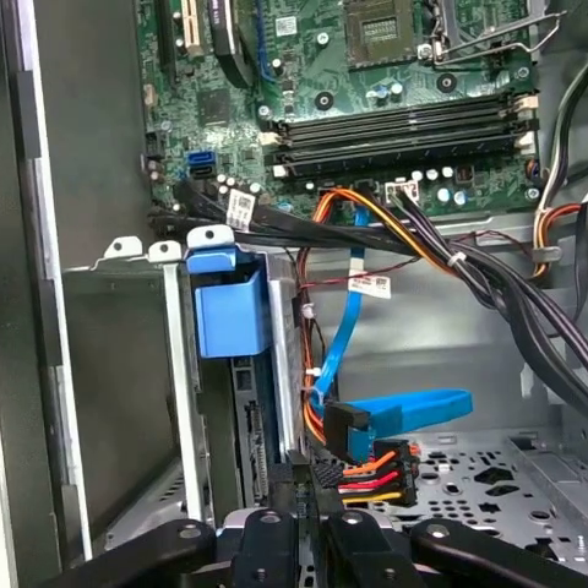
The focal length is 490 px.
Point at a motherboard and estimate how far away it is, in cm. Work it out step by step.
Pixel: (283, 98)
Edges: (145, 107), (535, 107)
Size in the image = 535 - 145 = 390 px
Physical size ≈ 24.1 cm
Depth = focal length × physical size / size in the image = 490 × 24.1 / 390 = 30.3 cm
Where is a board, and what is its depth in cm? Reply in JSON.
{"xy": [196, 110], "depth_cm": 32.0}
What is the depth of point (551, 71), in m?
0.29
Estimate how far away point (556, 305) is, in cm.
22.4
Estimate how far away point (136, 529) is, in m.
0.20
